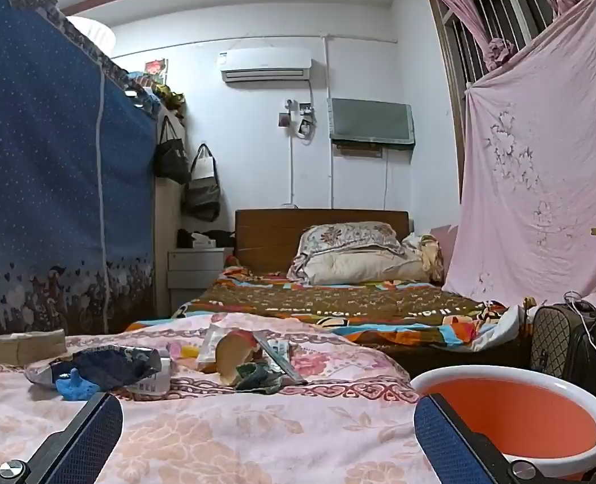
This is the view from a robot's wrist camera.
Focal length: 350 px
Compare the depth of the surface at (489, 196) and the surface at (398, 112); which is closer to the camera? -> The surface at (489, 196).
The surface at (303, 85) — depth? No need to be exact. Write numbers in words. -> Ten feet.
What's the distance to the surface at (276, 70) from the camera position? No need to be exact. Write numbers in words. -> Nine feet.
Nearer to camera: the surface at (171, 480), or the surface at (383, 39)? -> The surface at (171, 480).
The surface at (180, 25) — depth? No need to be exact. Write numbers in words. -> Ten feet.
Measure the surface at (398, 112) to the surface at (303, 85), straight line. No need to be exact. Write numbers in words. -> Three feet.
